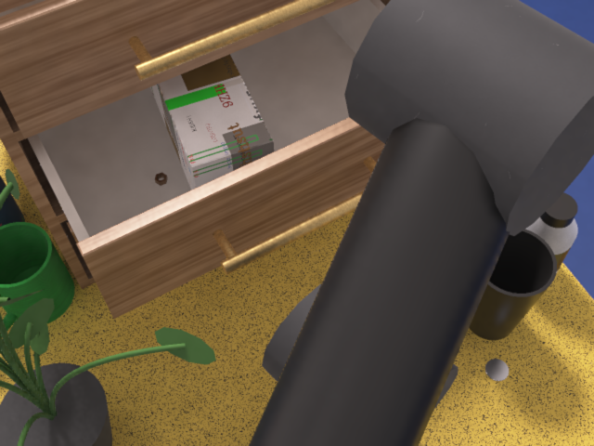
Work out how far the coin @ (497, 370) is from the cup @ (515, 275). about 8.7 cm
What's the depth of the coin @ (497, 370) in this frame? about 67.0 cm
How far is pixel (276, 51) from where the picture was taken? about 73.0 cm
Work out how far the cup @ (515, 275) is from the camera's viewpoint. about 67.3 cm
